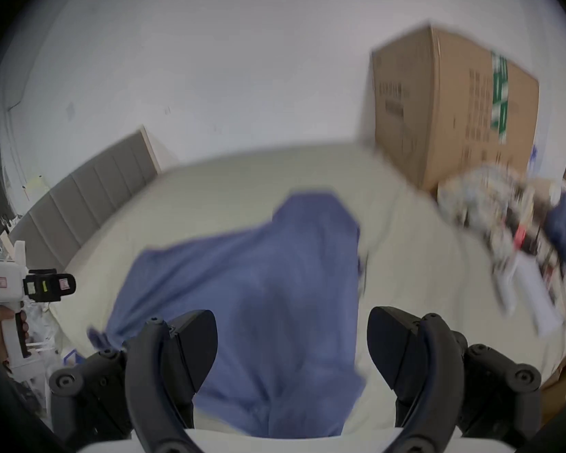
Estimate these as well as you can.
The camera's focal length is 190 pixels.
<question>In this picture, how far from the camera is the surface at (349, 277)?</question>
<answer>33.8 centimeters</answer>
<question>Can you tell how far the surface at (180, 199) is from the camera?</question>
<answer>75.1 centimeters</answer>
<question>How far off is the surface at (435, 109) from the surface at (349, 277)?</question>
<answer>47.9 centimeters</answer>
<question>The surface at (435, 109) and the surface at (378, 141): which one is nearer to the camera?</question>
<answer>the surface at (435, 109)</answer>
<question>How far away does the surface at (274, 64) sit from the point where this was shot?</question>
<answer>77.9 centimeters</answer>
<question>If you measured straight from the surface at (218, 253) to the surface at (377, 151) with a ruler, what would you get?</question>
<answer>82.4 centimeters</answer>
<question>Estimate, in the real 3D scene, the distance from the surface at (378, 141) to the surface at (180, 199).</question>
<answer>97.7 centimeters</answer>
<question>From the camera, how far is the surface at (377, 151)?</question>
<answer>81.1 centimeters</answer>
